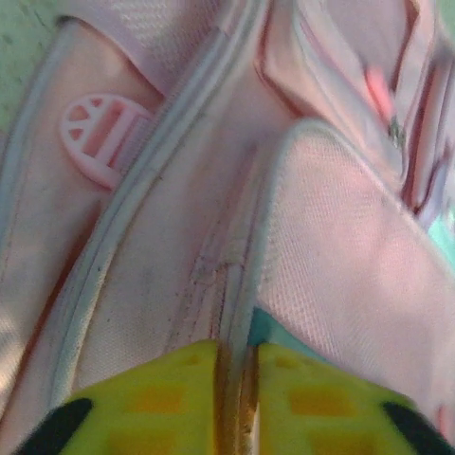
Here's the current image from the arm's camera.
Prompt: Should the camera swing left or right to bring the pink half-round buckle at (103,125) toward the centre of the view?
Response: left

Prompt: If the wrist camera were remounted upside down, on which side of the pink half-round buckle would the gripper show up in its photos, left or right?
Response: left

